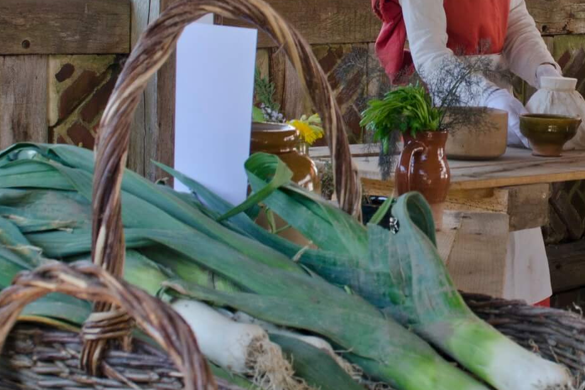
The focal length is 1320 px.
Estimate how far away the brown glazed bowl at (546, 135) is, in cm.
321.9
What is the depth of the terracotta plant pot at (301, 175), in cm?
219.7
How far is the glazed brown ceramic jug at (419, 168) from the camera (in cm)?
278.1
